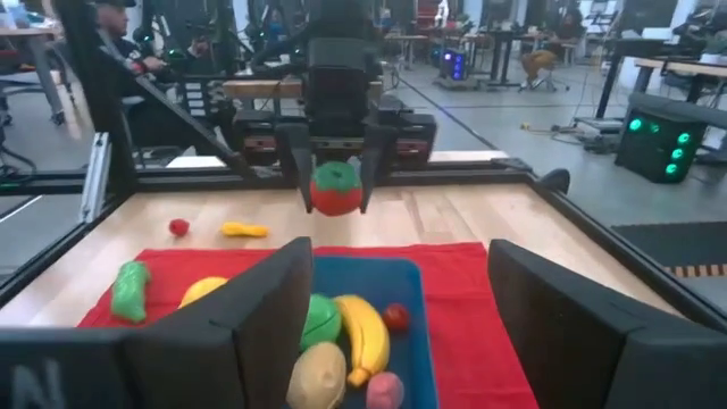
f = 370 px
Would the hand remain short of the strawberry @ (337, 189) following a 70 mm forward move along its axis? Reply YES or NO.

YES

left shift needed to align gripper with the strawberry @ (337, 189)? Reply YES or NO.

YES

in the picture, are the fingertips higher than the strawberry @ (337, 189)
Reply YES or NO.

NO

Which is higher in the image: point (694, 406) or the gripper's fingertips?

the gripper's fingertips

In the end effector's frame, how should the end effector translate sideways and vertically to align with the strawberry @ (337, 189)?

30 mm to the left / 35 mm down

